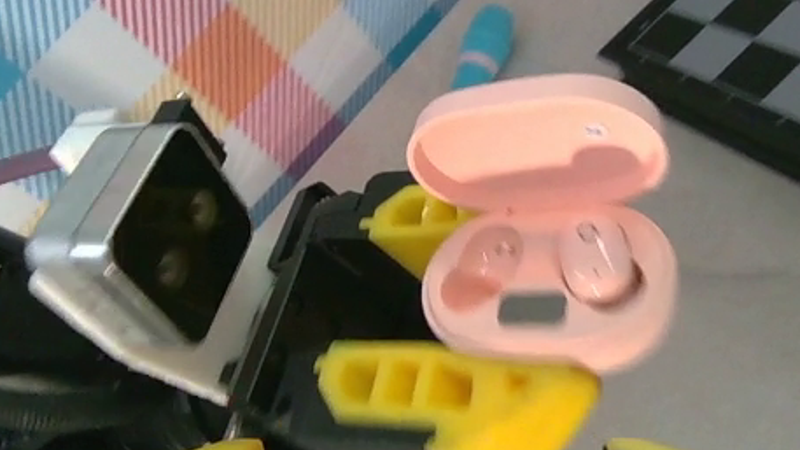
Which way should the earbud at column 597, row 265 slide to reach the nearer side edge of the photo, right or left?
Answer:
right
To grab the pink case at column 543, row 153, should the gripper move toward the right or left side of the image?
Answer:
right
